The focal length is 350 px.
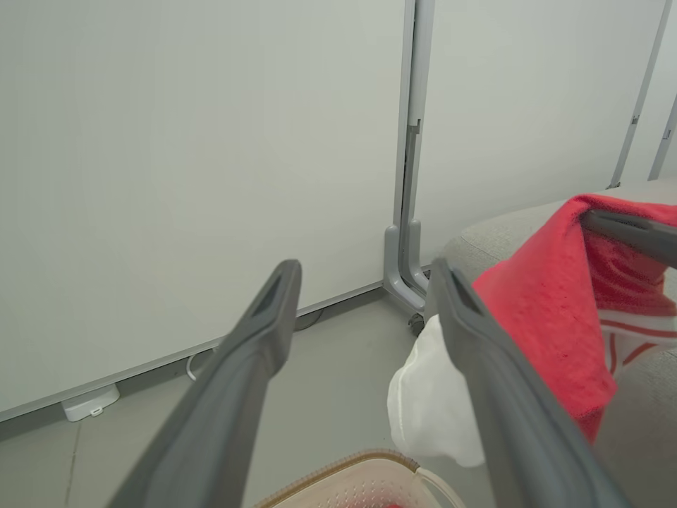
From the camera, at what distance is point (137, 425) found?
0.699m

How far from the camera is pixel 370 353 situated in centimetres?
83.7

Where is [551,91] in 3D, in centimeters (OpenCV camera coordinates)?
(64.9, -49.8, 95.8)

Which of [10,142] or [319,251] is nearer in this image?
[10,142]

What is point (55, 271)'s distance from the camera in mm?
593

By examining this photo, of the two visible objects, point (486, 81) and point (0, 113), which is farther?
point (486, 81)

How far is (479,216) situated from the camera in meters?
1.053

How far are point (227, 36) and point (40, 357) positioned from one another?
63.7cm

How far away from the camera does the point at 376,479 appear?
466 mm

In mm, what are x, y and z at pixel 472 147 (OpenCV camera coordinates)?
(374, -300, 917)

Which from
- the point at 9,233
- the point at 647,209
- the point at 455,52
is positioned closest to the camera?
the point at 647,209

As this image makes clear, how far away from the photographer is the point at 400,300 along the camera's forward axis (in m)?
1.014

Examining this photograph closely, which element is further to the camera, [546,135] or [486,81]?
[546,135]

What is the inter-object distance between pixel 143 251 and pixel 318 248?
347 millimetres

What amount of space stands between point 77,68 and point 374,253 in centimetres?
67.5

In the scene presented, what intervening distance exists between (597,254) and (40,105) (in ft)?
2.219

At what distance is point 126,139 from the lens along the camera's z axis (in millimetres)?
562

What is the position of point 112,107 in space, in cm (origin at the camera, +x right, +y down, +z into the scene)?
(-34.0, -22.1, 53.7)

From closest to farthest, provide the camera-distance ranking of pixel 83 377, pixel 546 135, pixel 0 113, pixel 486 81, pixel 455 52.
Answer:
pixel 0 113, pixel 83 377, pixel 455 52, pixel 486 81, pixel 546 135

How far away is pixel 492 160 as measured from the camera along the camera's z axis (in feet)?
3.201

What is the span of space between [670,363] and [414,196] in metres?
0.650

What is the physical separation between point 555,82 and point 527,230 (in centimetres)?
68.5

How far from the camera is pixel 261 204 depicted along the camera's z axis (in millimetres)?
710
